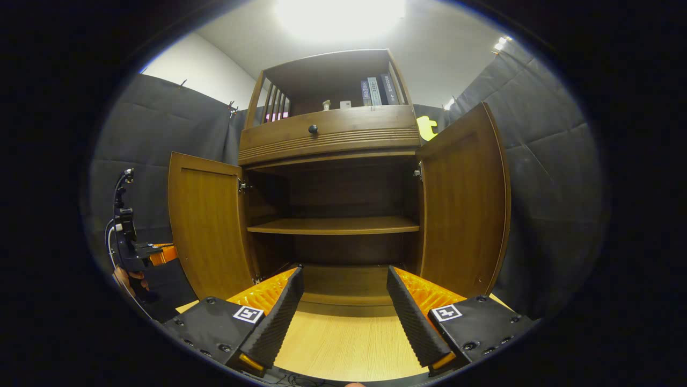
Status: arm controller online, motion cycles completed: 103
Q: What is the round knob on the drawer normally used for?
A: It is used for pulling the drawer open and pushing it shut.
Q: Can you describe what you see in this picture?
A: A wooden cabinet with both doors wide open stands on a light wood surface, with my open black and orange gripper jaws in front and dark curtains behind.
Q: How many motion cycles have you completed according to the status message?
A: I have completed 103 motion cycles.
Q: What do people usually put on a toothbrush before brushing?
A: Toothpaste
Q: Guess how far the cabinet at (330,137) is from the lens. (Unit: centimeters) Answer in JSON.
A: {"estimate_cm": 44.5}
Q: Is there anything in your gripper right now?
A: No, my gripper is open and empty.
